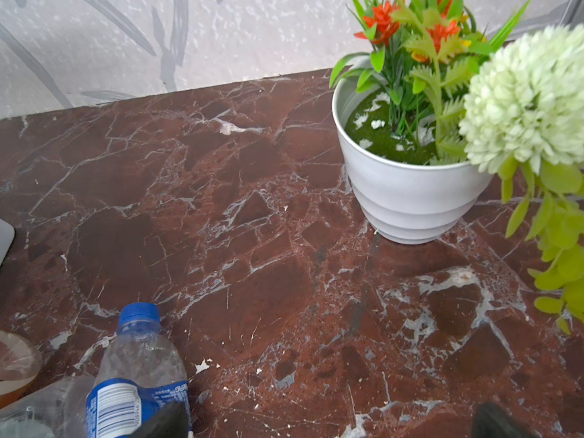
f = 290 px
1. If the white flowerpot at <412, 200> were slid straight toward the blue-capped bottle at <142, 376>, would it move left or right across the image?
left
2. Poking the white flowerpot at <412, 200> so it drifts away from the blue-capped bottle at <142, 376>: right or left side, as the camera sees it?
left
